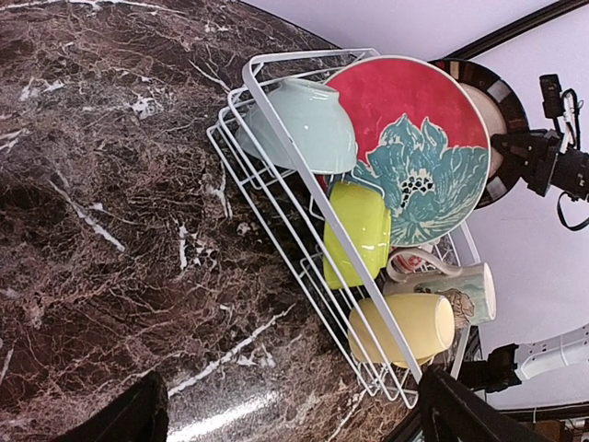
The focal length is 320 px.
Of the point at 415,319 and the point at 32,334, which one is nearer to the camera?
the point at 32,334

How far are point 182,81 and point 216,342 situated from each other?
0.270 m

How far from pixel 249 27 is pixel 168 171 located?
292 millimetres

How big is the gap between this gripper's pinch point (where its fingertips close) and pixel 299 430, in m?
0.258

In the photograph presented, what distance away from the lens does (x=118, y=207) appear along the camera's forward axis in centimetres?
23.6

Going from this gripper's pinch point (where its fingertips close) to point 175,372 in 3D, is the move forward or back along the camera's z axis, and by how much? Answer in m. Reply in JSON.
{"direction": "forward", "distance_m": 0.136}

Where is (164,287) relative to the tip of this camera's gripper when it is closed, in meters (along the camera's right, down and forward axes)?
(-0.104, 0.000, 0.152)

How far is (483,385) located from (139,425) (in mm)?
672

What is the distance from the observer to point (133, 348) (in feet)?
0.698

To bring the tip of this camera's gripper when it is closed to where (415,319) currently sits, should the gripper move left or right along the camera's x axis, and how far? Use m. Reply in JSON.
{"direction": "right", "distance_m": 0.127}

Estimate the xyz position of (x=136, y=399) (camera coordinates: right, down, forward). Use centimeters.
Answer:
(-4.2, 4.9, 7.2)

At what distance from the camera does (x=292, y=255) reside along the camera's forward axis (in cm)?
34.9

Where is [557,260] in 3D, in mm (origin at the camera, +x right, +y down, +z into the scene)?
(666, 94, 575)

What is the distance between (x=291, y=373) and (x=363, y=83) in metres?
0.313

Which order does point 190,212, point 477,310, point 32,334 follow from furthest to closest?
point 477,310
point 190,212
point 32,334

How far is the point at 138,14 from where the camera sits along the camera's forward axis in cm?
28.9

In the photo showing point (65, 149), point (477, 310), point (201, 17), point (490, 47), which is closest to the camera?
point (65, 149)

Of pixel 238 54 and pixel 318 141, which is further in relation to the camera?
pixel 238 54

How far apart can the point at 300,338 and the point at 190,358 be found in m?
0.127

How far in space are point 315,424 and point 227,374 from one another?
13.1cm

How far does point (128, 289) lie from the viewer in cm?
22.4

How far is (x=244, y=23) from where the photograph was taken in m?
0.411

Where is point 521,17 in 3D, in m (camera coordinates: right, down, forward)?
(0.618, -0.537, 0.547)

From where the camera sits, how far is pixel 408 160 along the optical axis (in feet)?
1.067

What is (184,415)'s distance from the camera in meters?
0.220

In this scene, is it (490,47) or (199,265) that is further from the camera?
(490,47)

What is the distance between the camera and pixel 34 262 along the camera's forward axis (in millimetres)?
178
